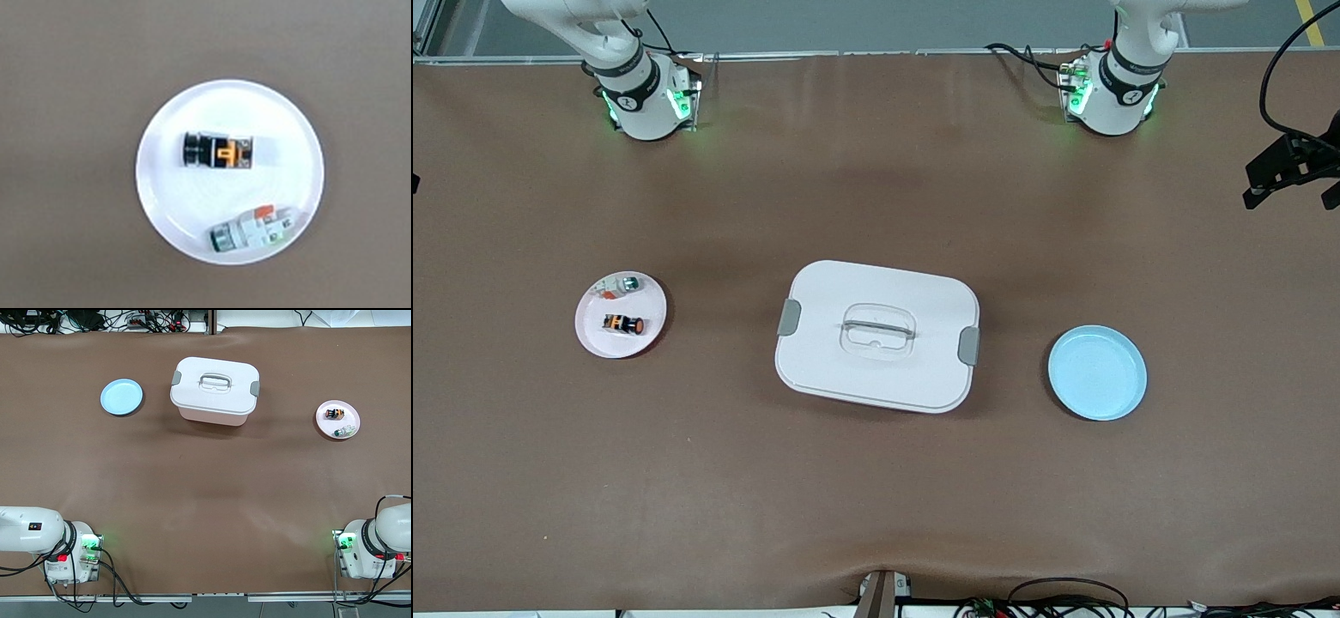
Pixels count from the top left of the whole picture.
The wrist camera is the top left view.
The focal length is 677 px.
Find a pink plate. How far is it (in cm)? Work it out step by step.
Pixel: (166, 202)
Edges: (136, 173), (324, 173)
Size in the image = 324 - 136 = 188 px
Actual size ~ 18.5 cm
Depth = focal length * actual size / size in the image = 677 * 18.5 / 188 = 66.6 cm
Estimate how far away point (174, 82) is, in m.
0.669
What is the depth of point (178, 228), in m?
0.680
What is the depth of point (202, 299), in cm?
70.2
